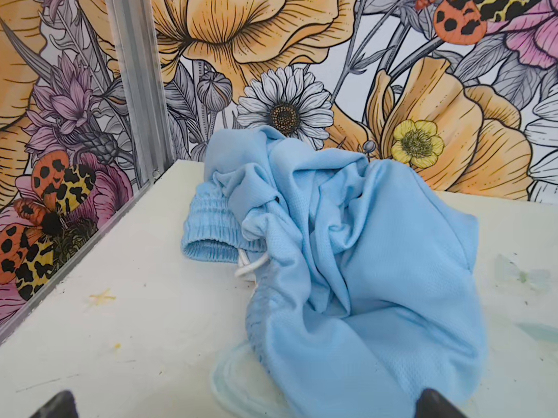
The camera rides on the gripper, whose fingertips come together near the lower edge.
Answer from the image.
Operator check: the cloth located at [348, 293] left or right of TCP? right
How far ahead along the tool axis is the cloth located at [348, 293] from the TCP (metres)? approx. 0.134 m
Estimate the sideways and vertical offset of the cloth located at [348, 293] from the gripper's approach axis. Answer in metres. 0.073 m to the right, 0.067 m down
